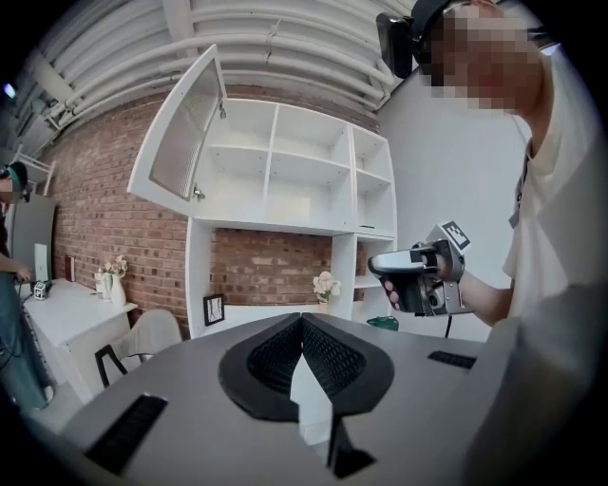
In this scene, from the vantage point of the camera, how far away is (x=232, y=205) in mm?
714

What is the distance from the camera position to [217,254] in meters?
0.758

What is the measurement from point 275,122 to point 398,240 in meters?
1.147

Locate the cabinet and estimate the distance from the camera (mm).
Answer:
(294, 166), 664 mm

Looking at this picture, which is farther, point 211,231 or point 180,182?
point 211,231

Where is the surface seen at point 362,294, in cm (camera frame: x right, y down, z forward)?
(42.0, 36.0, 92.0)

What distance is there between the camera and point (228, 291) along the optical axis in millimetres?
768

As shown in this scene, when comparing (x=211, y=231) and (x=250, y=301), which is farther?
(x=250, y=301)

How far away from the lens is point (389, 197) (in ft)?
2.436

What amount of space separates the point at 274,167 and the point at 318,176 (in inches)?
9.74

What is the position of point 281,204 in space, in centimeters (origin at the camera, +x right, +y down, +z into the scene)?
(-11.4, -21.9, 79.2)

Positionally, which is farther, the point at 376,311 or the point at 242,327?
the point at 376,311

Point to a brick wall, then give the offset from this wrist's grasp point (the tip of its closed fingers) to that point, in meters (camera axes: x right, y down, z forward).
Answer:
(270, 267), offset (-0.197, 0.092, 0.729)

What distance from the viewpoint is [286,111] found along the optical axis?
2.009 feet

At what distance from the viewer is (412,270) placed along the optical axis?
0.170 metres

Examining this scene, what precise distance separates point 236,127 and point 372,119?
1.400 metres

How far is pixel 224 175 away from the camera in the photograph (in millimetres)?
699

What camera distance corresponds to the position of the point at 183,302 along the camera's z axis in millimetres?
691

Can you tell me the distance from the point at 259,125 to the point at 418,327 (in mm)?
1676
